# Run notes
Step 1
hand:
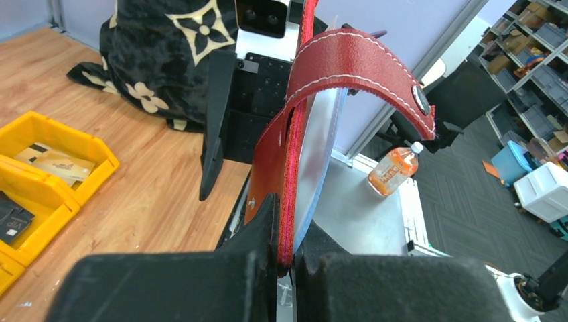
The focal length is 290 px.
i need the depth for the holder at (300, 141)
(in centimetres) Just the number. 9.8
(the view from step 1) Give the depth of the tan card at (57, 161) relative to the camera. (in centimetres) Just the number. 57.5
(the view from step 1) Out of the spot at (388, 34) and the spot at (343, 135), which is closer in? spot at (388, 34)
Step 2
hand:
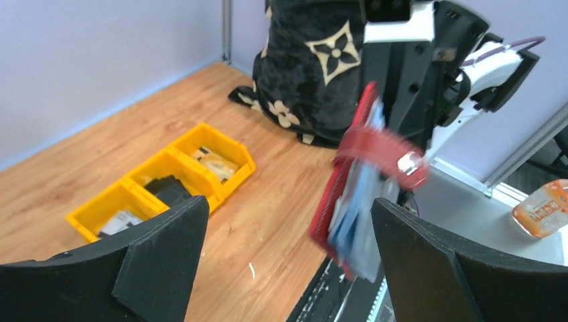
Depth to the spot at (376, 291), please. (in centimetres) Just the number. 60.5
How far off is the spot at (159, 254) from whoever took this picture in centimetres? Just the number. 9.7
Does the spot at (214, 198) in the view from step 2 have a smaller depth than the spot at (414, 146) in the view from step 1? yes
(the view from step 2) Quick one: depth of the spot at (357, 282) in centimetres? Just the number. 61.1
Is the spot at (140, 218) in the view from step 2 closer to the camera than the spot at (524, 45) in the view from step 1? yes
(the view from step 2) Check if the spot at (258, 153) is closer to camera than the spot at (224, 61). yes
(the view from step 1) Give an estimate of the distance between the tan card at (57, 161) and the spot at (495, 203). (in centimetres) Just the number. 375.6
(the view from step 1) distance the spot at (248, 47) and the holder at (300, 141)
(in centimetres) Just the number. 18.3
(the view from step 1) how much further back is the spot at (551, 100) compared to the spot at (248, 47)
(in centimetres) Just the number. 371.6
